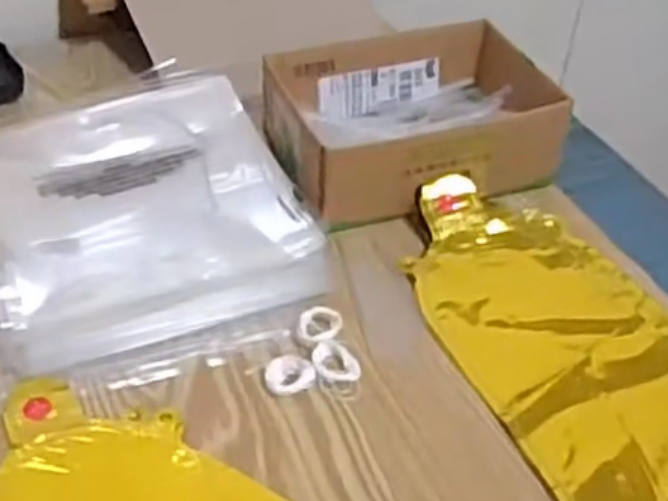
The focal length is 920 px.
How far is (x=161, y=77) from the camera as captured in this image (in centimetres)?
72.7

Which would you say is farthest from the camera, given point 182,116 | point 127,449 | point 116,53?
point 116,53

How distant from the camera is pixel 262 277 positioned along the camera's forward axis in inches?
22.59

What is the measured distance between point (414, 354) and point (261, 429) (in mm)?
105

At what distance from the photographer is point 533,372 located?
553mm

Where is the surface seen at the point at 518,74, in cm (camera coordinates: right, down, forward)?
(13.4, -12.9, 68.2)

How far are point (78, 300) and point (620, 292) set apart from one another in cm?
33.7

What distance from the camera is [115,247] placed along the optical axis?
1.909 ft

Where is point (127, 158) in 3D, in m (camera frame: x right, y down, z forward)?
(-0.150, -0.067, 0.653)

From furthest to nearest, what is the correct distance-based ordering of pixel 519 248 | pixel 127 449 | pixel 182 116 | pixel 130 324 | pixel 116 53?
1. pixel 116 53
2. pixel 182 116
3. pixel 519 248
4. pixel 130 324
5. pixel 127 449

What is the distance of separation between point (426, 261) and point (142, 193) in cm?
19.8

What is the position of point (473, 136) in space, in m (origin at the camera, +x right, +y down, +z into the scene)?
(0.091, -0.075, 0.610)

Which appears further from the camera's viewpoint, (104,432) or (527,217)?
(527,217)

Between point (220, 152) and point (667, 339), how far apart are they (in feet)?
1.038

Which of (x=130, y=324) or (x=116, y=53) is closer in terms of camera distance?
(x=130, y=324)

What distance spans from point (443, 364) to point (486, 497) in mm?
88

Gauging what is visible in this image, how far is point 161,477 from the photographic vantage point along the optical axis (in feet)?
1.542

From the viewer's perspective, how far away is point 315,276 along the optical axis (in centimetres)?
57.8

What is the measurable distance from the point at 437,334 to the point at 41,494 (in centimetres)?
24.8

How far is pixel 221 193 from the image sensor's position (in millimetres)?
618

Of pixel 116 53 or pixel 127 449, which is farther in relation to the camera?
pixel 116 53

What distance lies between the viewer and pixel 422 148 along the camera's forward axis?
1.982ft

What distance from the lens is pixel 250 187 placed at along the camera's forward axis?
0.623 m
